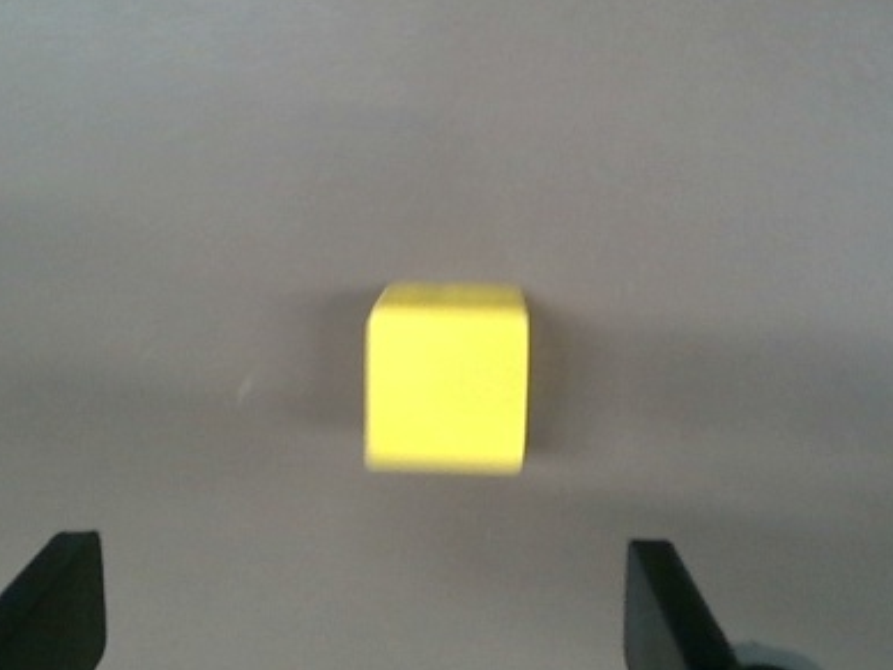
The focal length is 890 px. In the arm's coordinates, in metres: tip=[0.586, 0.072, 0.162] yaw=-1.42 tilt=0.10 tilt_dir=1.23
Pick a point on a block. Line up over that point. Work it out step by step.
Block: pixel (443, 346)
Spot straight below the gripper: (423, 404)
Gap right in the picture ≈ 0.006 m
Gap up in the picture ≈ 0.019 m
Picture right, in the arm's axes = (cos(yaw), sin(yaw)) = (cos(-1.42), sin(-1.42)) = (0.150, -0.989)
Picture up, in the arm's axes = (-sin(yaw), cos(yaw)) = (0.989, 0.150)
Move = gap right * picture right + gap up * picture up = 0.006 * (0.150, -0.989) + 0.019 * (0.989, 0.150) = (0.020, -0.003) m
New position = tip + move = (0.586, 0.072) + (0.020, -0.003) = (0.606, 0.069) m
Distance to move = sqrt(0.020^2 + (-0.003)^2) = 0.02022 m
Lined up already (within 0.02 m)? 0.02022 >= 0.02, so no
